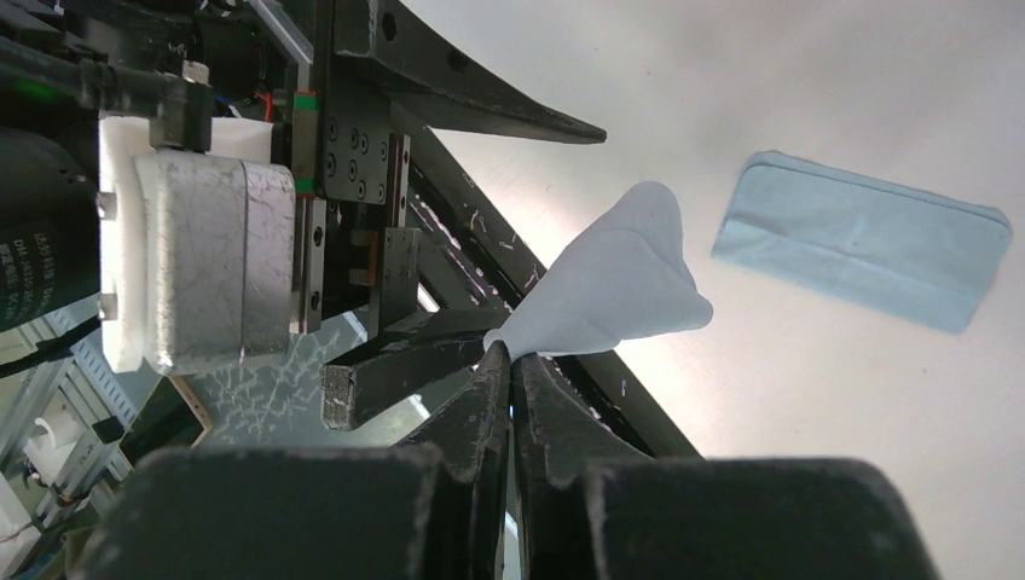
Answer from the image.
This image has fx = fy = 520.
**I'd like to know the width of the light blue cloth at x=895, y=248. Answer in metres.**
around 0.067 metres

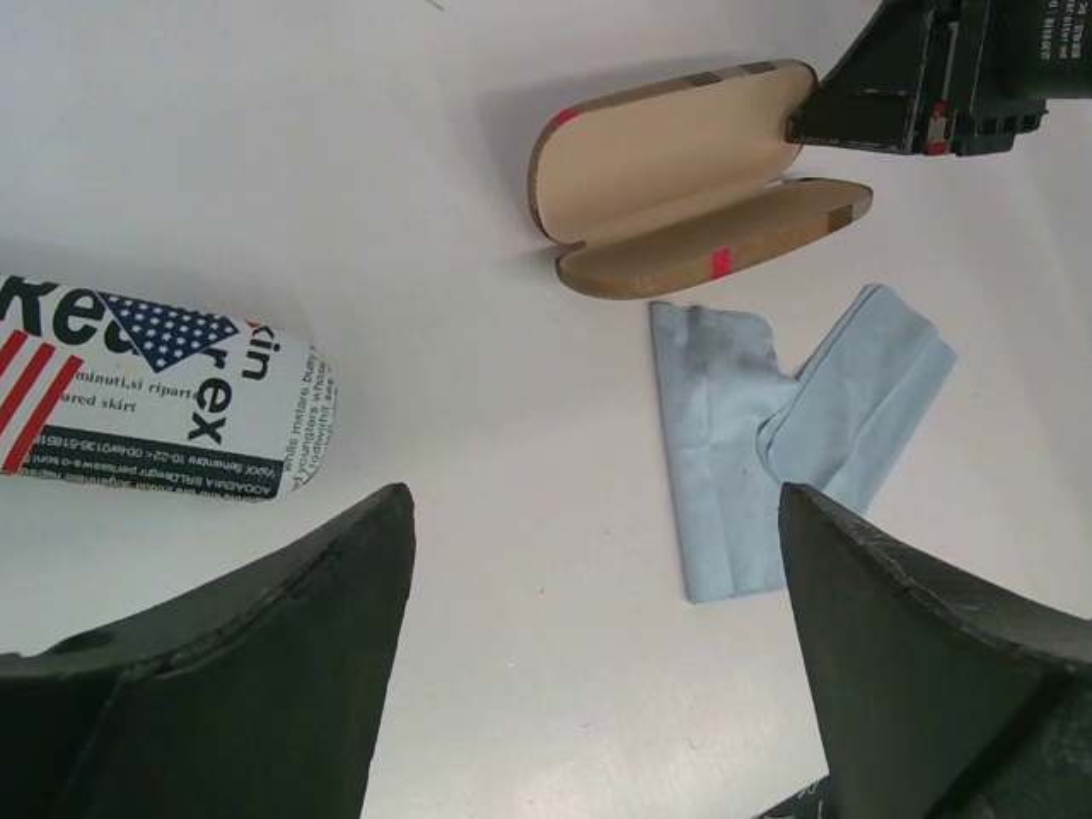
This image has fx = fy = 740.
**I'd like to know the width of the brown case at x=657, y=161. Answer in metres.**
around 0.084 metres

